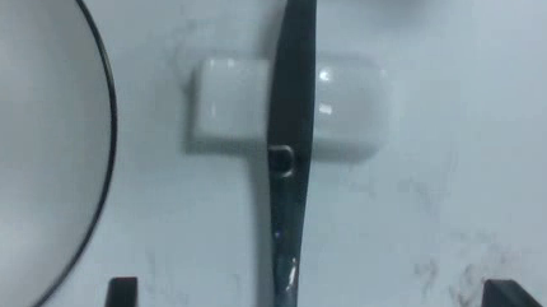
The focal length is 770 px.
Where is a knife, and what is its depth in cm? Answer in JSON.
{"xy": [293, 75], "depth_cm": 29.2}
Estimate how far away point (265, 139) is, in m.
0.295
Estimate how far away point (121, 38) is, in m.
0.306
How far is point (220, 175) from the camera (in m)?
0.301
